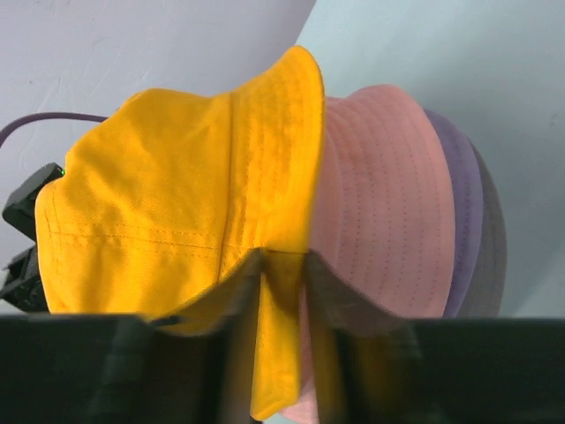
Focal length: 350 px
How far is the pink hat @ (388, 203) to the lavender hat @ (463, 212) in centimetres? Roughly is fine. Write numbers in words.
four centimetres

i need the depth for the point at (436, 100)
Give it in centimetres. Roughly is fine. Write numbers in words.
thirty-seven centimetres

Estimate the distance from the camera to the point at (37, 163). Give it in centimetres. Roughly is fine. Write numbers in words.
sixty-two centimetres

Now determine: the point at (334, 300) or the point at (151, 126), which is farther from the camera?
the point at (151, 126)

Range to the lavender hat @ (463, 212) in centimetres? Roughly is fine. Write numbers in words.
eighteen centimetres

